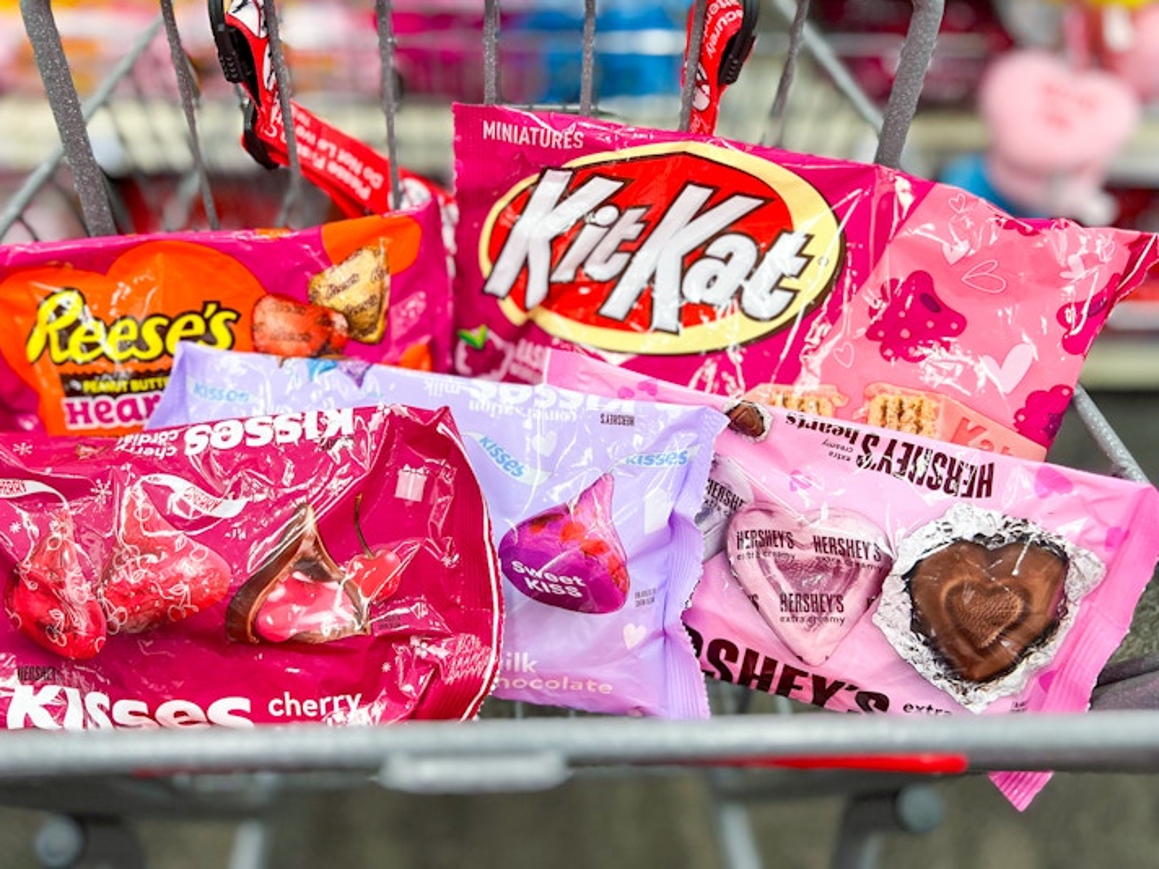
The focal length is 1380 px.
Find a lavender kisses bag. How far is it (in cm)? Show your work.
Pixel: (546, 515)
Opposite edges: (184, 344), (702, 681)
Size in the image = sqrt((702 - 184)**2 + (681 - 344)**2) = 618 px
Actual size ~ 25.9 cm
Depth = focal length * actual size / size in the image = 1380 * 25.9 / 618 = 57.8 cm
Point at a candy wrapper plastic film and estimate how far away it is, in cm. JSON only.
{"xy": [204, 578], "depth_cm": 53.1}
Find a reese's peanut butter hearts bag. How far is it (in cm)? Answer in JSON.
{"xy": [166, 300], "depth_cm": 60.6}
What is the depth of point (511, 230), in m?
0.60
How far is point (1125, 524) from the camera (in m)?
0.55
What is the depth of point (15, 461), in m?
0.55
